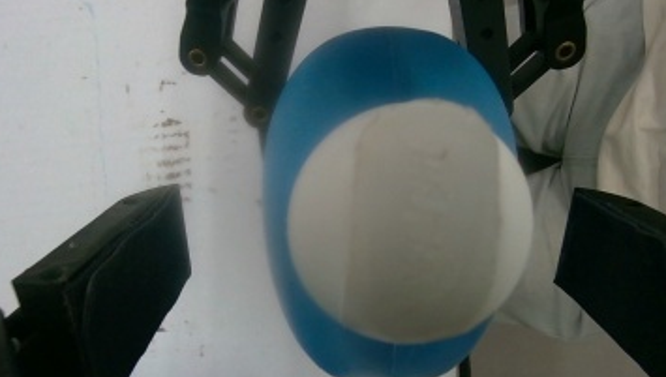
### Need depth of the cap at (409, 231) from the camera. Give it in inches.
1.9

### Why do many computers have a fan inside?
The fan moves air over hot parts such as the processor so they don't overheat.

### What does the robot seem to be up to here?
It seems to be lining up its open gripper with an object, perhaps to pick it up.

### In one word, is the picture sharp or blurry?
Blurry

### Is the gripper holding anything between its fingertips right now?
Nothing, as far as I can see

